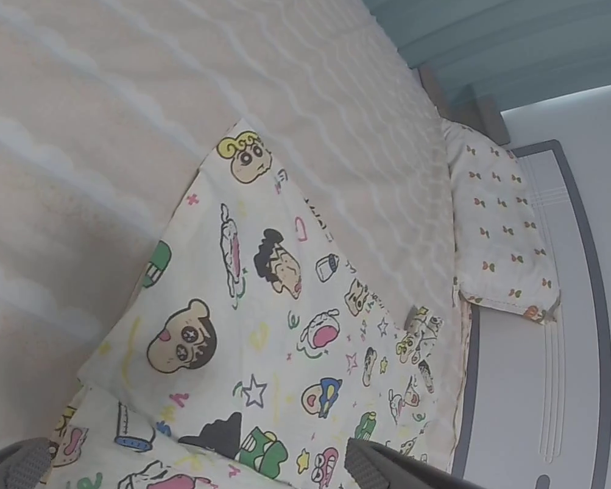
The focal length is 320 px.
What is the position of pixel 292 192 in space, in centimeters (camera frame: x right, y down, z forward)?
(-1.1, -4.6, 28.6)

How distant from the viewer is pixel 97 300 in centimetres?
14.0

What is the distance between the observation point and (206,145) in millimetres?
233

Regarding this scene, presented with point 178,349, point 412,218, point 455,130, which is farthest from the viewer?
point 455,130

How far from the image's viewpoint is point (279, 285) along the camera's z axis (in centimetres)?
26.0

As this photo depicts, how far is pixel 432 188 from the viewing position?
2.631 ft

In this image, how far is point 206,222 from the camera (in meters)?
0.198

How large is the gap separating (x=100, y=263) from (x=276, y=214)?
6.08 inches

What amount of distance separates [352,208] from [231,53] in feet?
0.728

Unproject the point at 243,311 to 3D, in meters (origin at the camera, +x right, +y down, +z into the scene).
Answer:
(-0.043, 0.048, 0.220)

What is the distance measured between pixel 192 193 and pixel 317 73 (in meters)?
0.318

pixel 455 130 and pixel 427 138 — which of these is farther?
pixel 455 130

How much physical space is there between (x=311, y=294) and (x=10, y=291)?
0.244 meters

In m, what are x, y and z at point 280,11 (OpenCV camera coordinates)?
(-0.012, -0.324, 0.401)

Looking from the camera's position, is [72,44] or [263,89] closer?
[72,44]

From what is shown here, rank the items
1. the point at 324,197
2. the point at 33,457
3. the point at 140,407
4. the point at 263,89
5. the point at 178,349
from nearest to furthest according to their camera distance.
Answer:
the point at 33,457 → the point at 140,407 → the point at 178,349 → the point at 263,89 → the point at 324,197

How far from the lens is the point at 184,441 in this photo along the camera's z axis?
0.513ft

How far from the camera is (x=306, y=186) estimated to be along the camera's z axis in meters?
0.330

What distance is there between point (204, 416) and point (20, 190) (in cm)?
17.2

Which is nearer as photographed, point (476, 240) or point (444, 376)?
point (444, 376)

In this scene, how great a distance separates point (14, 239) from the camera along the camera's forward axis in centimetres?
11.0

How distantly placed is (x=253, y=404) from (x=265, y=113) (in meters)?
0.262

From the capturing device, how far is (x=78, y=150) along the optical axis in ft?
0.490
